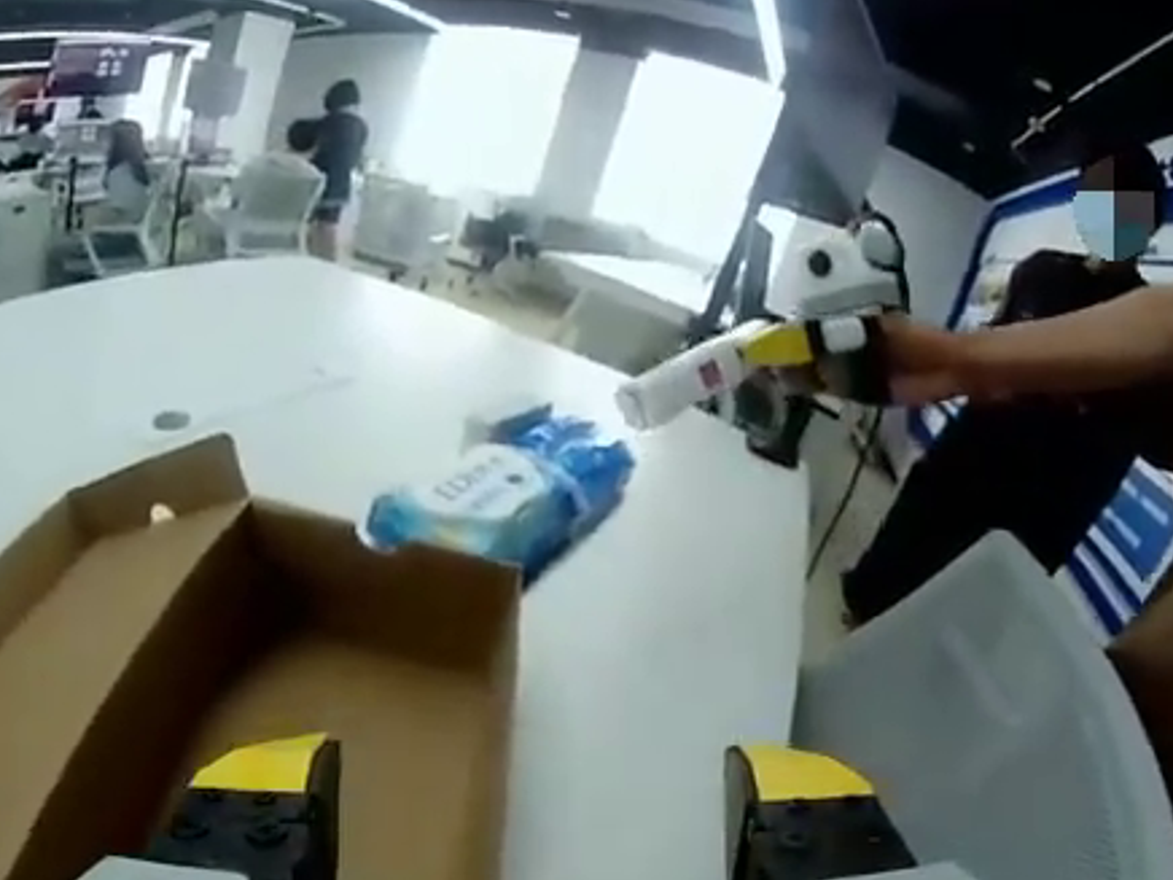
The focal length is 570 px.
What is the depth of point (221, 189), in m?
2.61
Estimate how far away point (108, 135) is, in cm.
182.2
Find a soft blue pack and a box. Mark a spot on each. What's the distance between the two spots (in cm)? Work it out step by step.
Soft blue pack: at (528, 491), depth ≈ 40.9 cm
Box: at (168, 622), depth ≈ 21.3 cm
Difference across the image ≈ 17.3 cm
Depth difference = 40.9 - 21.3 = 19.6 cm
Straight-line distance = √(difference across the image² + depth difference²) = √(17.3² + 19.6²) = 26.1 cm
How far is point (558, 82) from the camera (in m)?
4.13
